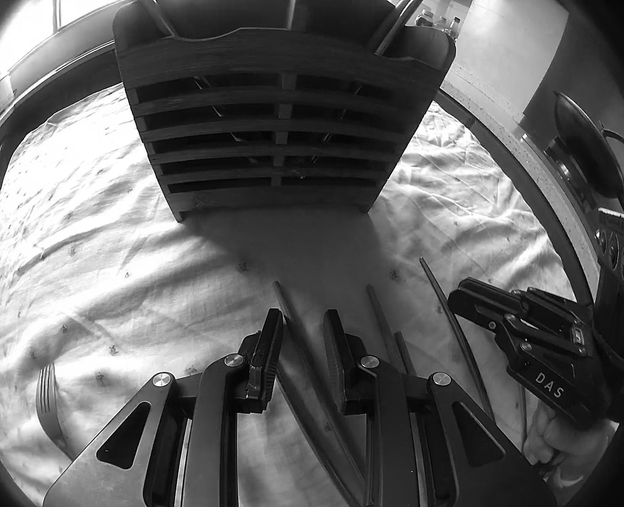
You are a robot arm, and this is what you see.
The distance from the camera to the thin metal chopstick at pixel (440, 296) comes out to fifteen centimetres.
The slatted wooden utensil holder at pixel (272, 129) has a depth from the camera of ten centimetres.
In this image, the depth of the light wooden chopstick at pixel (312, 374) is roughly twelve centimetres.
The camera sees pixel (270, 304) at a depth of thirteen centimetres.
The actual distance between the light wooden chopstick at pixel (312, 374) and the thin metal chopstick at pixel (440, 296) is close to eleven centimetres.
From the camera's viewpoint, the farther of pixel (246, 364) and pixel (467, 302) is pixel (467, 302).
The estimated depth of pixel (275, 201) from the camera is fifteen centimetres.
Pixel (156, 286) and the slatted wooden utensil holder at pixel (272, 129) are eleven centimetres apart.
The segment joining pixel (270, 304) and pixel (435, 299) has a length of eleven centimetres.
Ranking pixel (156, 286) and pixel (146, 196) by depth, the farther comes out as pixel (146, 196).
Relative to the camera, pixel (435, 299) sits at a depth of fifteen centimetres.
